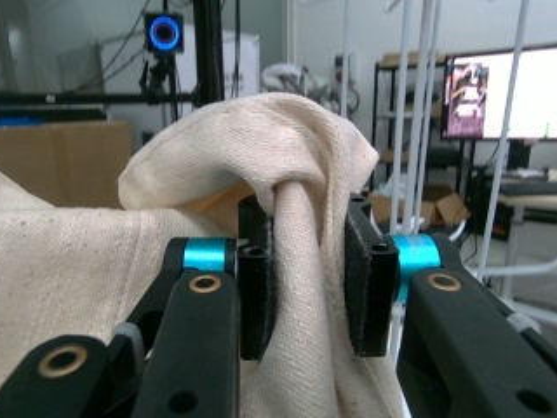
(1) distance from camera to the spot at pixel (491,384)? Use millimetres. Digits only.
Solution: 51
(2) Guess how far the spot at pixel (531,199) is from the lens. Use millimetres. Digits only.
Solution: 1278
(3) Is the spot at pixel (505,279) less than 4000mm from the camera?
Solution: Yes.
